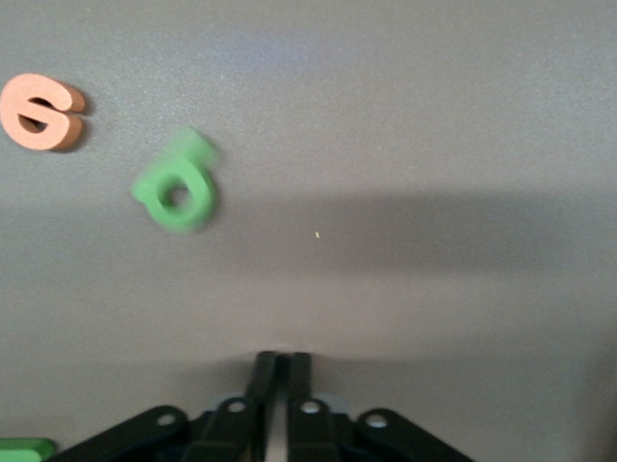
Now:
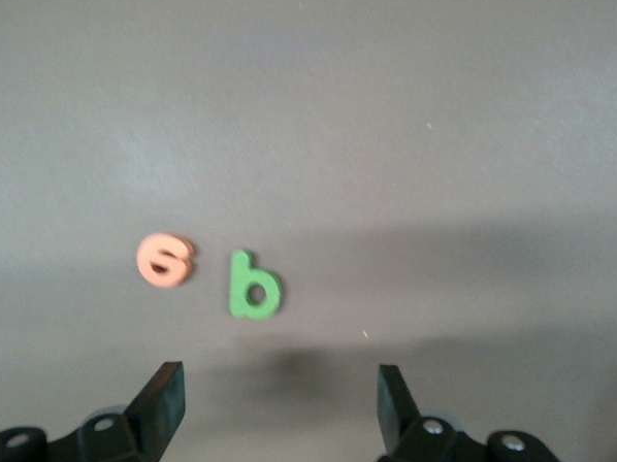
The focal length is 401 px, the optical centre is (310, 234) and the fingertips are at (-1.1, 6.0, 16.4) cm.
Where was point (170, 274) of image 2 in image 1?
[46, 133]
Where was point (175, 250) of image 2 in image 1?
[57, 99]
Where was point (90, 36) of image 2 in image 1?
out of view
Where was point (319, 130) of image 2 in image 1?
out of view
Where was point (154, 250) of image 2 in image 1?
[25, 95]
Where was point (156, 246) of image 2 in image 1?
[29, 91]
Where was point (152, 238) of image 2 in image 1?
[24, 79]
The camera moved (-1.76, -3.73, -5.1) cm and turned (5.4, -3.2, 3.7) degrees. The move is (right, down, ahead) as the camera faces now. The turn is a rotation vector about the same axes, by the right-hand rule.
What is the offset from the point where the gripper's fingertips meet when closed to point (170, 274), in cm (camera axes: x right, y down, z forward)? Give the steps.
In image 1: (46, 133)
Lens distortion: small
Corrected for the turn = (46, 133) rotated by (-5.4, 3.2, -3.7) degrees = (77, 191)
Disparity in x = 77 - 170 = -93 px
Pixels from centre = 77 - 310 = -233 px
Depth = (focal length * move right - pixels from centre * move ahead) / disparity = (401 * (-1.76) - (-233) * (-5.1)) / (-93) = (-705.76 - 1188.3) / (-93) = -1894.06 / (-93) = 20.4 cm
Right of the camera = (x - centre x) * depth / focal length = (170 - 310) * 20.4 / 401 = -7.1 cm
Down from the camera = (y - centre y) * depth / focal length = (274 - 234) * 20.4 / 401 = 2.0 cm
Offset = (right, down, depth) - fingertips = (-7.1, 2.0, 20.4) - (-1.1, 6.0, 16.4) = (-6.0, -4.0, 4.0) cm
Is that point where the fingertips would close? no
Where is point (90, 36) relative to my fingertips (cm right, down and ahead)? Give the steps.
In image 1: out of view, so can't triangulate
Depth ≈ 19.8 cm
Right of the camera ≈ -11.0 cm
Down from the camera ≈ -9.9 cm
Offset = (right, down, depth) - fingertips = (-11.0, -9.9, 19.8) - (-1.1, 6.0, 16.4) = (-9.9, -15.9, 3.4) cm
Is that point where the fingertips would close? no
